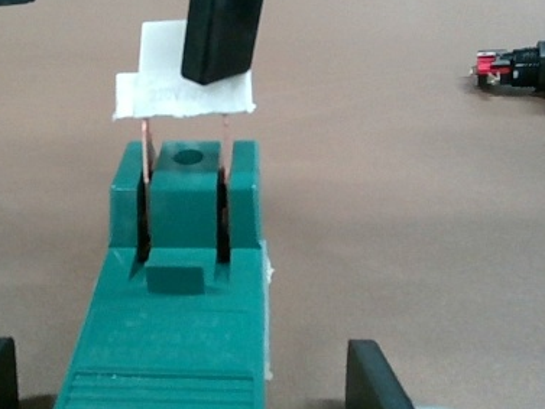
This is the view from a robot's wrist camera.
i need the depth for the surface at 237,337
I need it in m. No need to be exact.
I'd estimate 0.13 m.
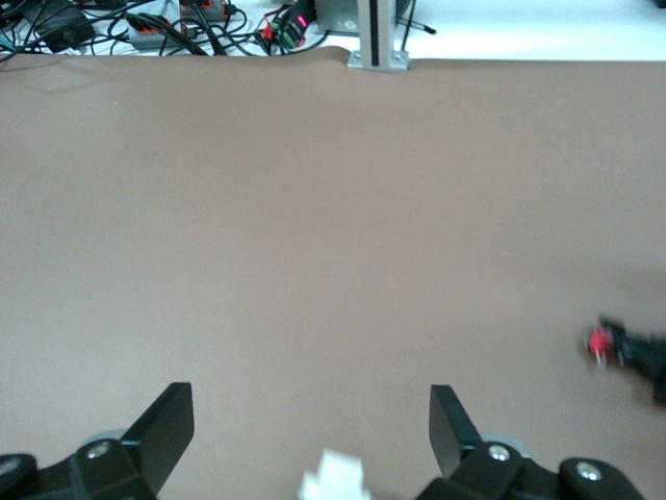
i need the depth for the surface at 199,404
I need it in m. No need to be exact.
I'd estimate 0.31 m.
